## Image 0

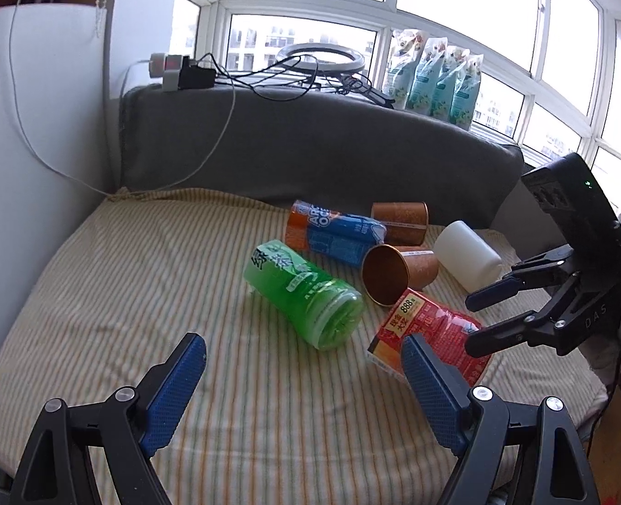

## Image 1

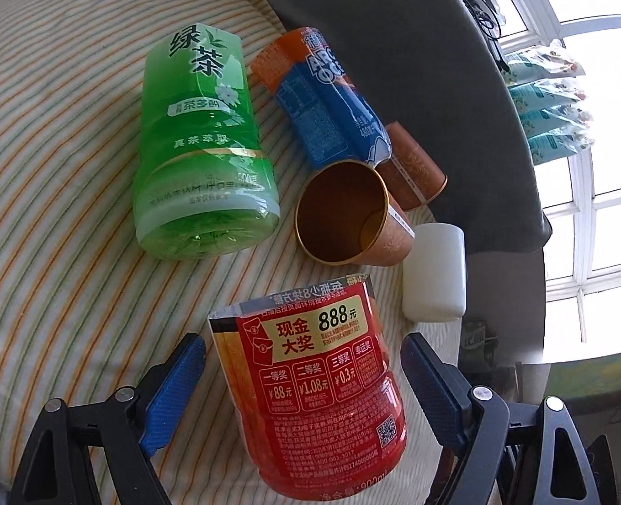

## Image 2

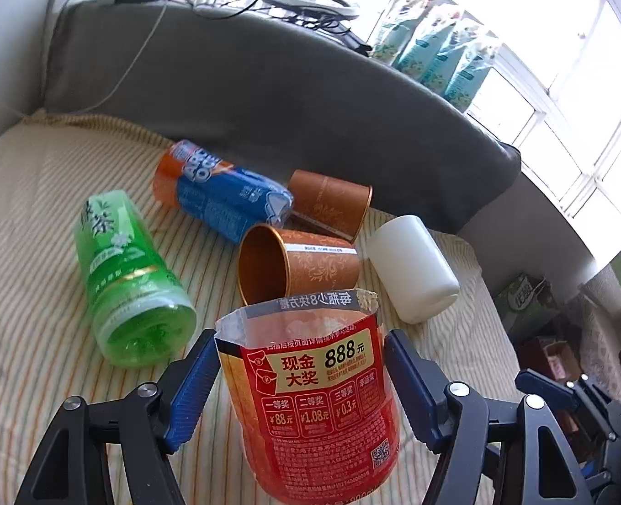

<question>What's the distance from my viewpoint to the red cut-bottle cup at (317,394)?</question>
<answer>3.5 inches</answer>
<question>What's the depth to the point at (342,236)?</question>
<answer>11.1 inches</answer>
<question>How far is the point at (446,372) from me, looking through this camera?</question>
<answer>9.7 inches</answer>
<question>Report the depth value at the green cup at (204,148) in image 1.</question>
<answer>3.5 inches</answer>
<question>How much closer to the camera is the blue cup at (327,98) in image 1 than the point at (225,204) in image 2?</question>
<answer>1.7 inches</answer>
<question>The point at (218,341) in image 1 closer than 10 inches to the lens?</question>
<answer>yes</answer>
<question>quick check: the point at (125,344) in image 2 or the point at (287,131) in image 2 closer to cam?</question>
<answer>the point at (125,344) in image 2</answer>
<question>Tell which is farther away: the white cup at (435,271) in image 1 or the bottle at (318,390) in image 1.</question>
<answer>the white cup</answer>
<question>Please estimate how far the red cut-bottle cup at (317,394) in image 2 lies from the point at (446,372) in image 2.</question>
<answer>8.7 inches</answer>
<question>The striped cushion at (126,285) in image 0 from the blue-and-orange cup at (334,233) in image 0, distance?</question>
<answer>10.1 inches</answer>
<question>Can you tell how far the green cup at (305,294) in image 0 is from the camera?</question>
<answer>9.4 inches</answer>
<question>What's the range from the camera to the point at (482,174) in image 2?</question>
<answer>15.7 inches</answer>
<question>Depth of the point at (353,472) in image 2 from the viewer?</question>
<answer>3.5 inches</answer>
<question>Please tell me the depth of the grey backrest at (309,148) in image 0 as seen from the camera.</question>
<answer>17.9 inches</answer>
